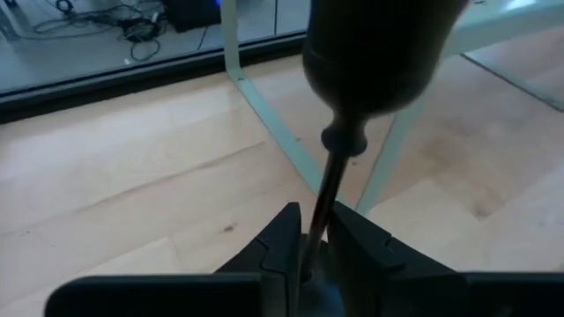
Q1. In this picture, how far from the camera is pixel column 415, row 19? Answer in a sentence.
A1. In camera coordinates, pixel column 415, row 19 has a depth of 55 millimeters.

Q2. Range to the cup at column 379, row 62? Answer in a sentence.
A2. Seen from the camera, the cup at column 379, row 62 lies at a depth of 60 millimeters.

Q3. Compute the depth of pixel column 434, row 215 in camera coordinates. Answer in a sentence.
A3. From the lens, pixel column 434, row 215 is about 211 millimeters away.

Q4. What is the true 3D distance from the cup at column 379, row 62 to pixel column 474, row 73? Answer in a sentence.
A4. A straight line from the cup at column 379, row 62 to pixel column 474, row 73 would be 380 millimeters long.

